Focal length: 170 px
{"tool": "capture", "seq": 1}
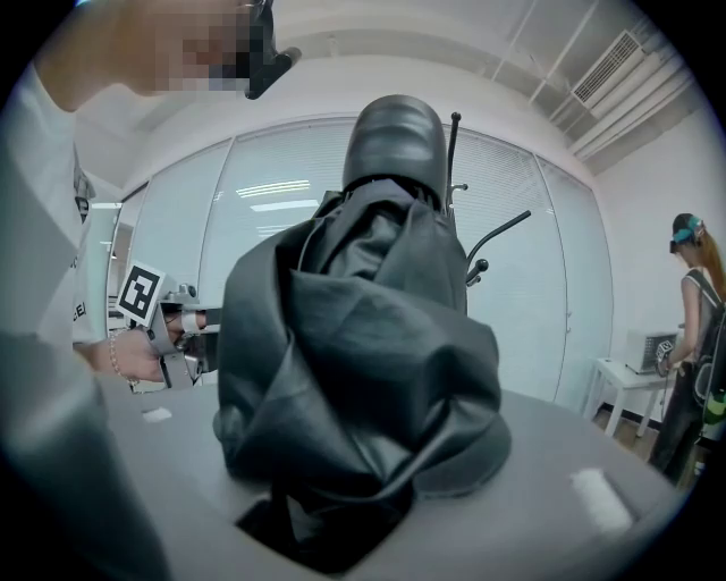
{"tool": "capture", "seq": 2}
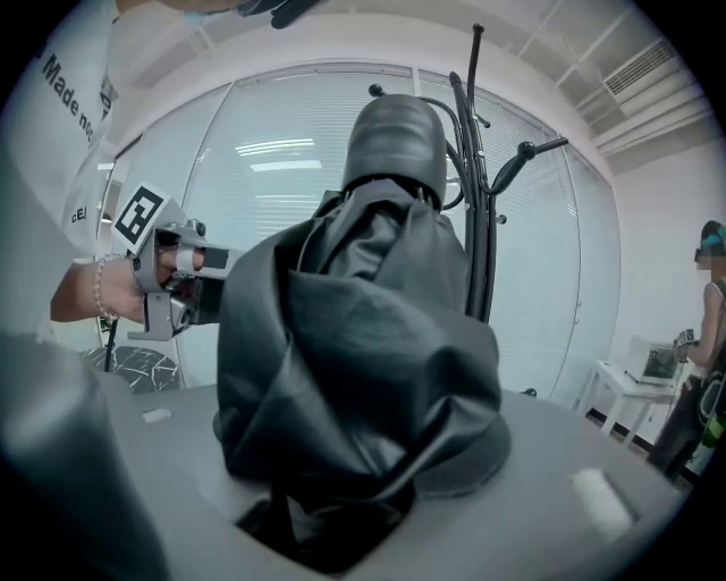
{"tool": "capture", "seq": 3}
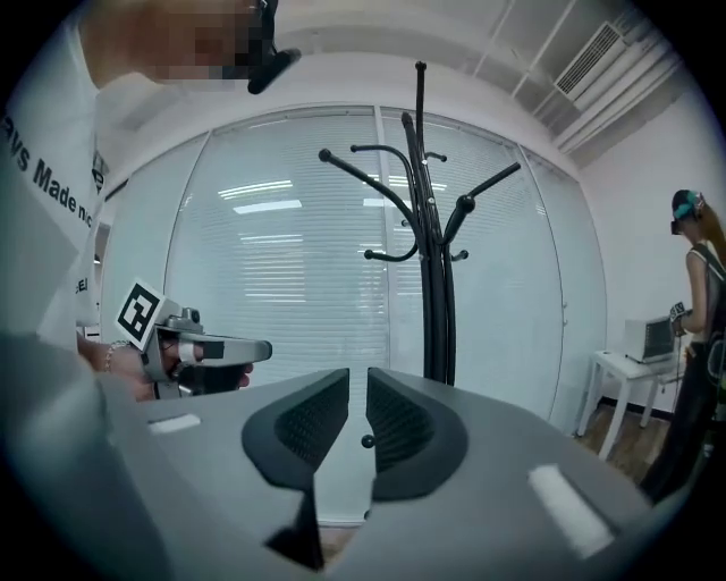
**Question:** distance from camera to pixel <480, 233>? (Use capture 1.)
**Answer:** 75.7 cm

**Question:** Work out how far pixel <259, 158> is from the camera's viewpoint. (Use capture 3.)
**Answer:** 71.7 cm

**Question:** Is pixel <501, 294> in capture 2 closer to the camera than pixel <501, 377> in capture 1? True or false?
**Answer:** True

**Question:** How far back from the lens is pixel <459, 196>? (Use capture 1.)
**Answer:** 78.3 cm

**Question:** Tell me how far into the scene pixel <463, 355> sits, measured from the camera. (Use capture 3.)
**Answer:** 60.9 cm

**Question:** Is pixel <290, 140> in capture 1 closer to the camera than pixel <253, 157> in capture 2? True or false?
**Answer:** False

